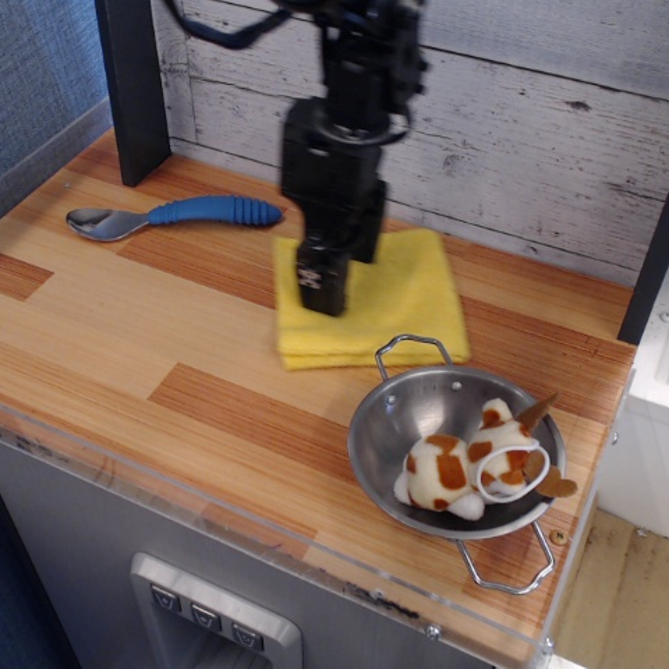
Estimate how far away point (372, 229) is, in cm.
51.5
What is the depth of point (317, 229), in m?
0.444
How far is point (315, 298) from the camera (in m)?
0.488
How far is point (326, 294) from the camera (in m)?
0.483
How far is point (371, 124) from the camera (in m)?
0.426
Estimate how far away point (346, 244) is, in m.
0.530
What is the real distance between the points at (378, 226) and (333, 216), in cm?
6.7
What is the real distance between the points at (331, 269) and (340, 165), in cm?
5.6
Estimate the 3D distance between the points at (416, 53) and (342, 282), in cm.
12.4
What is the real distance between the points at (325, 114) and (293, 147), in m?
0.025
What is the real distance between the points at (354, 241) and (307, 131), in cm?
10.3
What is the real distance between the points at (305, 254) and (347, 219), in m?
0.029
